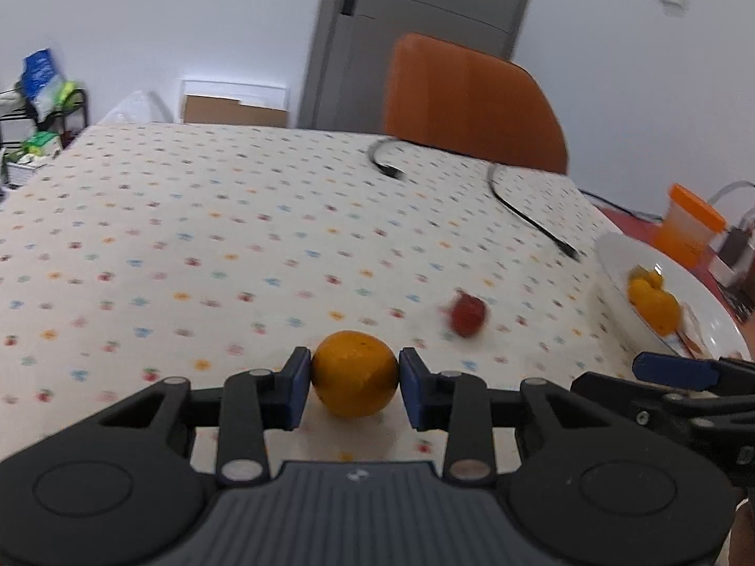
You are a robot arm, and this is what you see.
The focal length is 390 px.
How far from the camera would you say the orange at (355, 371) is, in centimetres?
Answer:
It's 13 cm away.
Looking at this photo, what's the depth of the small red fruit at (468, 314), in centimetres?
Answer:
22 cm or so.
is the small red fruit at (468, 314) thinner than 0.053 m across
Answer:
yes
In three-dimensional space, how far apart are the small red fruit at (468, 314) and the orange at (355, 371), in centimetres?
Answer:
11 cm or so.
